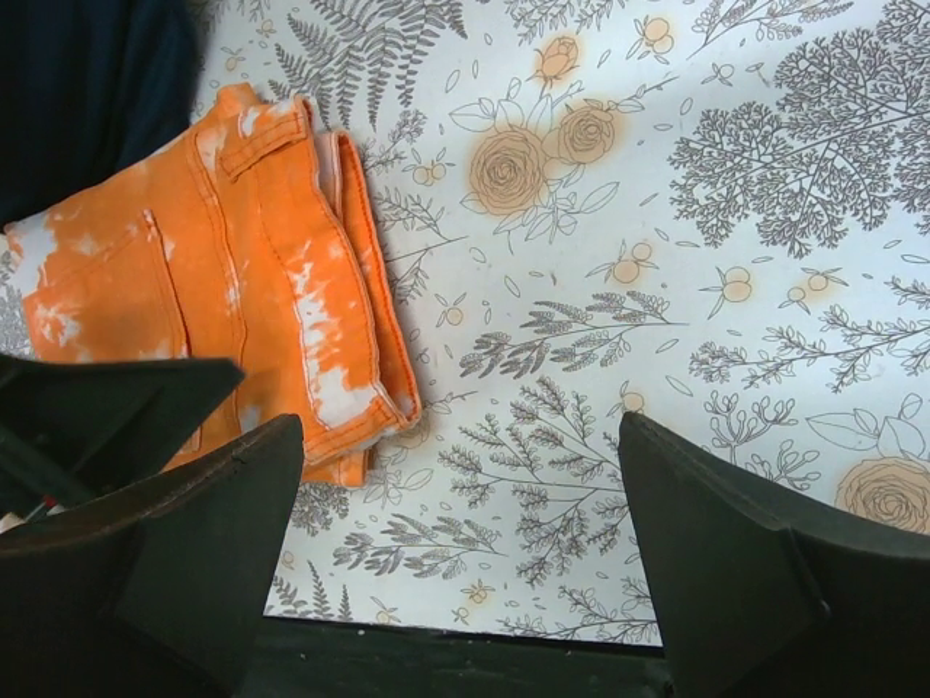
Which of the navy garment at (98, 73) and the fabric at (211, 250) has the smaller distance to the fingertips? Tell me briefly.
The fabric is nearer.
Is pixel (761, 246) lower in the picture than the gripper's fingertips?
No.
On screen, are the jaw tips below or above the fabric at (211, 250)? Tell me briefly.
The jaw tips appear below the fabric at (211, 250) in the image.
